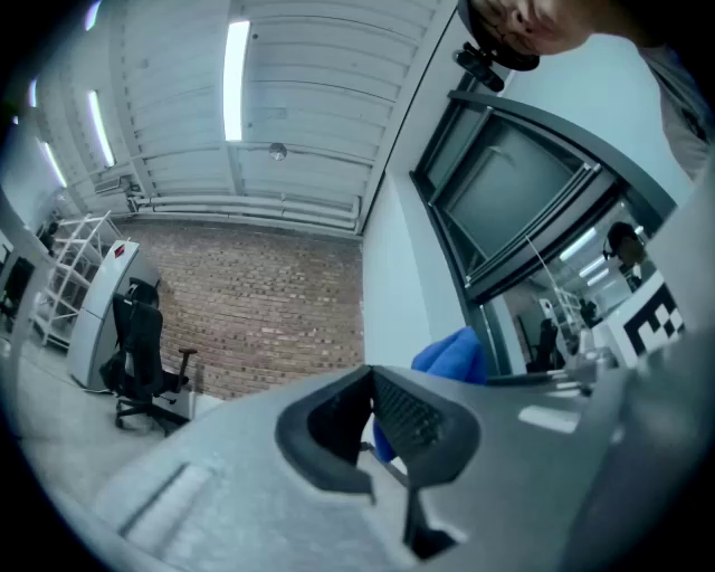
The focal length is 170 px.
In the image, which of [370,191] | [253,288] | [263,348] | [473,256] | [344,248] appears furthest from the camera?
[344,248]

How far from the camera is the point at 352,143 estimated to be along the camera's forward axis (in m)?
1.56

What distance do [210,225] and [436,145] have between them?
2982mm

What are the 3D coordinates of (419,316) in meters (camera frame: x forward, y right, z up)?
(0.790, 0.278, -0.165)

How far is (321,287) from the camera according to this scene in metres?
1.86

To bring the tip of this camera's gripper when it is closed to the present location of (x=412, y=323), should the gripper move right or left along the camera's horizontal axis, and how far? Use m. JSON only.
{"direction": "right", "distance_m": 0.254}

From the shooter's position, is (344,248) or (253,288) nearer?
(253,288)

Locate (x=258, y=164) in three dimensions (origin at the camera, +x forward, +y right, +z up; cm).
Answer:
(164.3, -129.6, 148.0)

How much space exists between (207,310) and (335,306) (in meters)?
1.38

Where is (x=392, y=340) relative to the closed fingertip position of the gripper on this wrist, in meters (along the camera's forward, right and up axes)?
(0.945, 0.188, -0.319)

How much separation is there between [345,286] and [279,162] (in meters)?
1.74

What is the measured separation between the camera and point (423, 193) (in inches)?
52.31

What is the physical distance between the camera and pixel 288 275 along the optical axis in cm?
182.6

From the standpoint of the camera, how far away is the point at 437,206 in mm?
1176

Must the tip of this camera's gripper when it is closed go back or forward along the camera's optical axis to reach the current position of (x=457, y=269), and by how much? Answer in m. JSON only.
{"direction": "forward", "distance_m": 0.788}

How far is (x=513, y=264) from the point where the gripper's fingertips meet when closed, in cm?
84.7

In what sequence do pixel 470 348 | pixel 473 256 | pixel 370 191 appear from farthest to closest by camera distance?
pixel 370 191 > pixel 473 256 > pixel 470 348

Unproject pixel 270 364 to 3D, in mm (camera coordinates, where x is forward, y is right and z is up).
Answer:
(1322, -828, -739)

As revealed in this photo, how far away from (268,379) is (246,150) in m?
2.52

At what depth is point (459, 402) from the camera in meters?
0.05

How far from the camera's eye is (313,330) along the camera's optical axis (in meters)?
1.60

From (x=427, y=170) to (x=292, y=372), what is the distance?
240.9cm

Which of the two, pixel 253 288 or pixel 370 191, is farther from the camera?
pixel 370 191

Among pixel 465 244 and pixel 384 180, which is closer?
pixel 465 244

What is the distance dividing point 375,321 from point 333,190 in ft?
5.79

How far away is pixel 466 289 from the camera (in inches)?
33.05

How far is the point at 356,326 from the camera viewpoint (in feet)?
5.72
